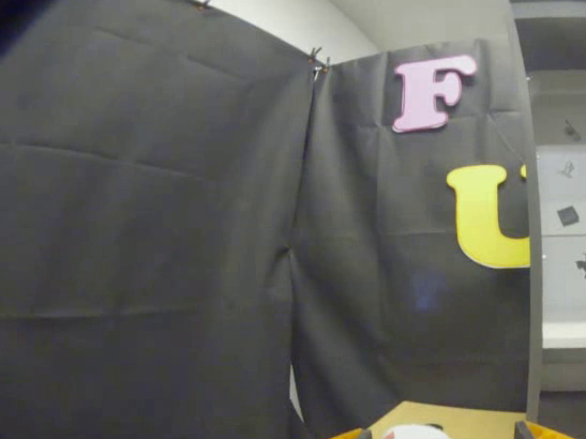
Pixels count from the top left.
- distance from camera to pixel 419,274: 38 inches
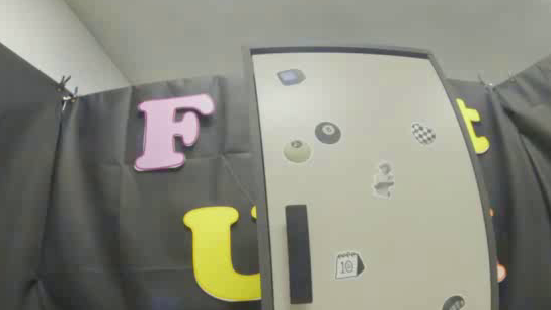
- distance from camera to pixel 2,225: 30 inches
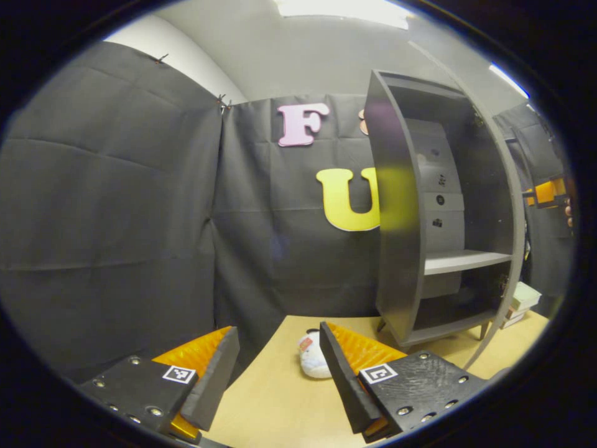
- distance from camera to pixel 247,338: 39 inches
